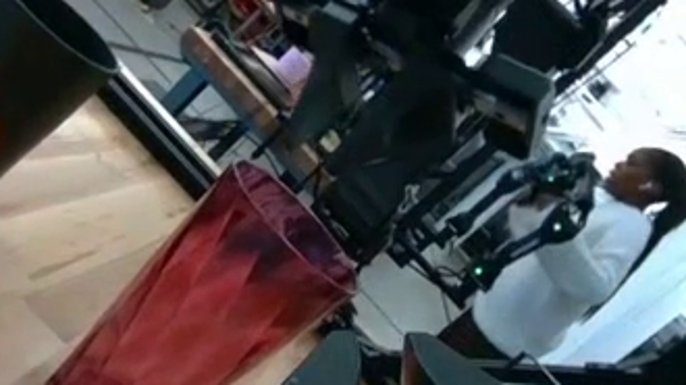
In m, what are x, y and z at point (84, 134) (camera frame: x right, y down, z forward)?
(-0.247, -0.055, 0.642)

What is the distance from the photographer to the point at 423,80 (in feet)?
1.33

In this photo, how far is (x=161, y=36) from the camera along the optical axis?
15.236ft

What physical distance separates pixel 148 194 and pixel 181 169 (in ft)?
0.35

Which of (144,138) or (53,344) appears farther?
(144,138)

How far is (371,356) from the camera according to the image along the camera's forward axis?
0.76 m

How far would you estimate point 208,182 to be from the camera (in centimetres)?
78.2

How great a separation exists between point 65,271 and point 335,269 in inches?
8.24

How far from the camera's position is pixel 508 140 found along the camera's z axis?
1.305ft

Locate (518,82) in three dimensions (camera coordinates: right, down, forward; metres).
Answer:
(0.097, -0.061, 0.382)

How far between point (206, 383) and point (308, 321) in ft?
0.20

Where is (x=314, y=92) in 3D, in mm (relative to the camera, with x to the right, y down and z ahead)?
(-18, -62, 428)

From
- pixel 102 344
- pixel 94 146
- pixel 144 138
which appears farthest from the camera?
pixel 144 138

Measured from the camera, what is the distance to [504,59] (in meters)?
0.39

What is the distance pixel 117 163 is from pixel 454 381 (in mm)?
619

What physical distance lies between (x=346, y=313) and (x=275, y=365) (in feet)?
0.68

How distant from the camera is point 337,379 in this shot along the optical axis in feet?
0.28

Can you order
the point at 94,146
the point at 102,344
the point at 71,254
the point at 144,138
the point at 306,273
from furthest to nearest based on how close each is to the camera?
the point at 144,138, the point at 94,146, the point at 71,254, the point at 102,344, the point at 306,273

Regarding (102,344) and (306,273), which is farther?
(102,344)

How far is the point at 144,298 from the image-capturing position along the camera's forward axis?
312 millimetres

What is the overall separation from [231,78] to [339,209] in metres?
1.07

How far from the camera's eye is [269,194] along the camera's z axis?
349mm

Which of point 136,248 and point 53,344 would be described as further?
point 136,248
